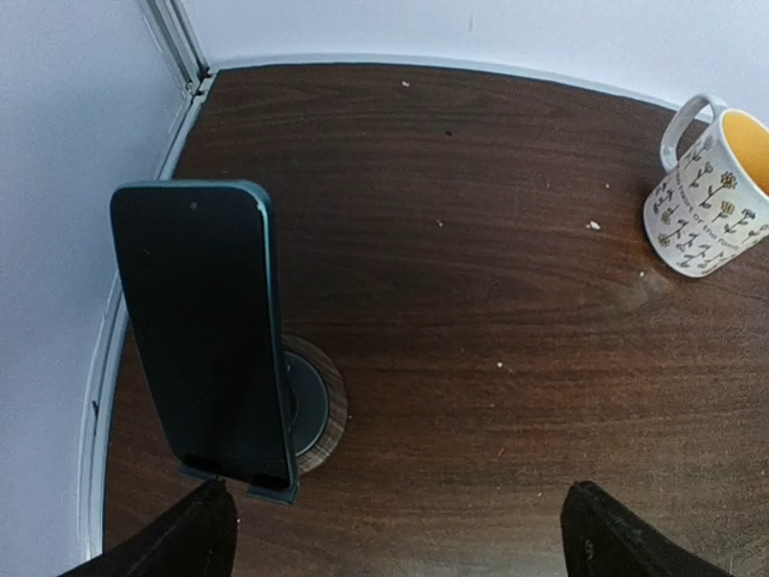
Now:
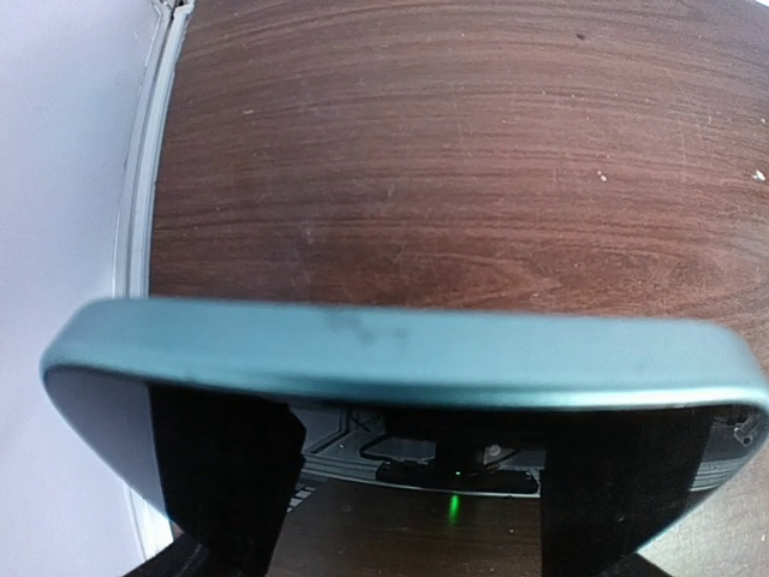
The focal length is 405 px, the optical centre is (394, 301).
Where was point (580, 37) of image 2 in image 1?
[448, 134]
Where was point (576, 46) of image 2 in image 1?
[443, 139]
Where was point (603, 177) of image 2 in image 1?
[441, 223]
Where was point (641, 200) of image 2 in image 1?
[468, 239]
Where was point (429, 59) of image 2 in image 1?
[338, 149]
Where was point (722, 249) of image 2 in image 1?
[543, 276]
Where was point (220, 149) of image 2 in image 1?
hidden
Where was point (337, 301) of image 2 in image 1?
hidden
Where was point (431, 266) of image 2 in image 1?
[311, 270]
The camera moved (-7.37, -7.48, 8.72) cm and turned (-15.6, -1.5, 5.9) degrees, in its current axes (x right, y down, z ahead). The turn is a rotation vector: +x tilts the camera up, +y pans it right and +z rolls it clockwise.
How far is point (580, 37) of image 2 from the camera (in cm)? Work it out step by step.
Match in image 1: (448, 134)
Lens distortion: too large to triangulate
Depth by eye ≈ 18.4 cm
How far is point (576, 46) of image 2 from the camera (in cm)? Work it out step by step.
Match in image 1: (443, 139)
Lens distortion: too large to triangulate
Depth by eye ≈ 18.4 cm
